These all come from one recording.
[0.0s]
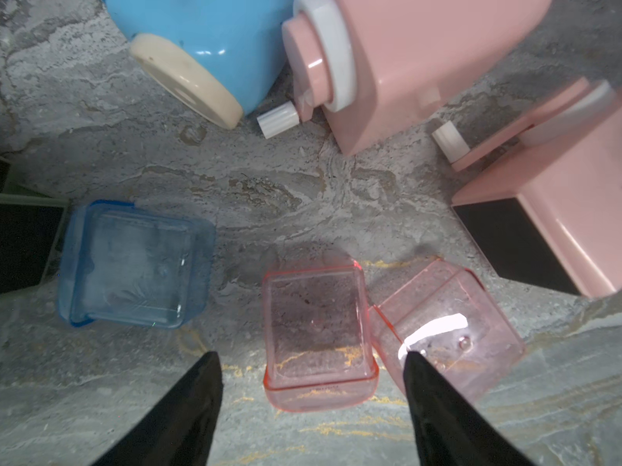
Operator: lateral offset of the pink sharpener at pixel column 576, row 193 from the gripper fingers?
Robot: Right 9.7 centimetres.
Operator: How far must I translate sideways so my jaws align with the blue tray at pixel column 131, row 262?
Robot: Left 8.3 centimetres.
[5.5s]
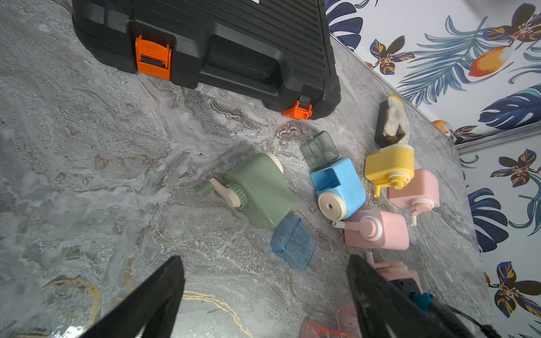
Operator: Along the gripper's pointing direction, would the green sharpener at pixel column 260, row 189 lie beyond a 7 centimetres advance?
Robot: Yes.
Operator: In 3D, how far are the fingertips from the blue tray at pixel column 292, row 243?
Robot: 17.8 centimetres.
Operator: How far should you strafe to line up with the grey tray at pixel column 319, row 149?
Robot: Right 10.4 centimetres.
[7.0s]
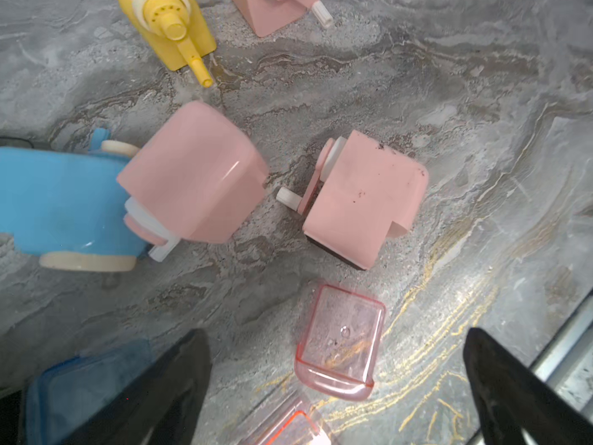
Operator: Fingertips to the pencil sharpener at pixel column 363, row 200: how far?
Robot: 9.6 centimetres.
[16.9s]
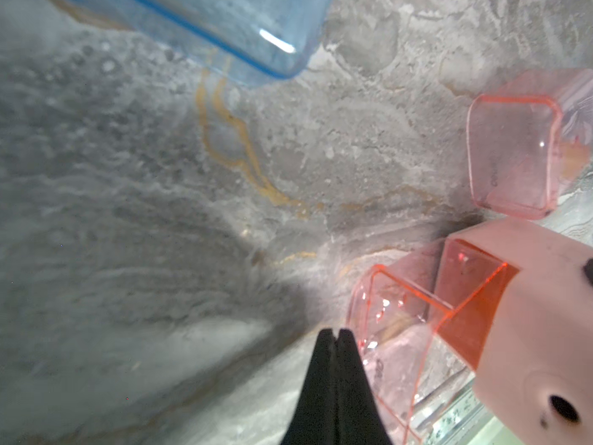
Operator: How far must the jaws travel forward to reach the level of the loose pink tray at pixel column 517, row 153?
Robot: 5.3 centimetres.
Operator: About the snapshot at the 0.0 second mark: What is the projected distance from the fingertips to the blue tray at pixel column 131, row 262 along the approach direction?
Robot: 3.6 centimetres.
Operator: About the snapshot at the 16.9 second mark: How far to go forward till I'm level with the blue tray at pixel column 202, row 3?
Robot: 1.1 centimetres.
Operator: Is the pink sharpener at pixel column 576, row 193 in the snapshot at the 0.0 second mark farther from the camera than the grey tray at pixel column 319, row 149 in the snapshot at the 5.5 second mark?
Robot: No.
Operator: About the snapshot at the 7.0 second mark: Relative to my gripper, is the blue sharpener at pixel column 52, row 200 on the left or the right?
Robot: Left.
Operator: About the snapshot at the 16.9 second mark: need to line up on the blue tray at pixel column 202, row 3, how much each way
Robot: Left 3.0 centimetres, up 9.4 centimetres.
